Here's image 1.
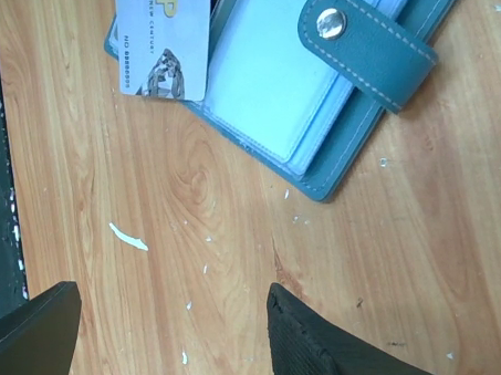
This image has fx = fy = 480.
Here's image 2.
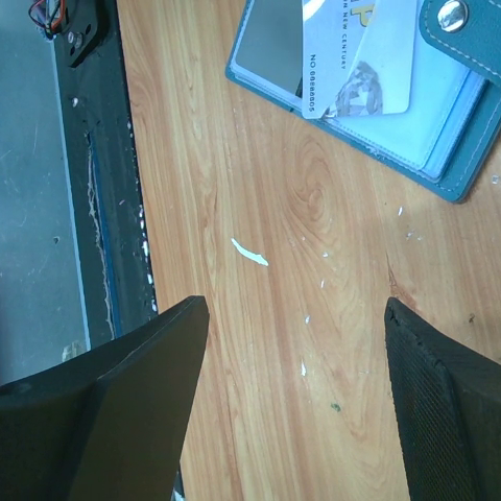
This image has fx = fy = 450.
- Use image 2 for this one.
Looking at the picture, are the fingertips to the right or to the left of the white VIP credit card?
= left
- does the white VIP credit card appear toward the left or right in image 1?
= left
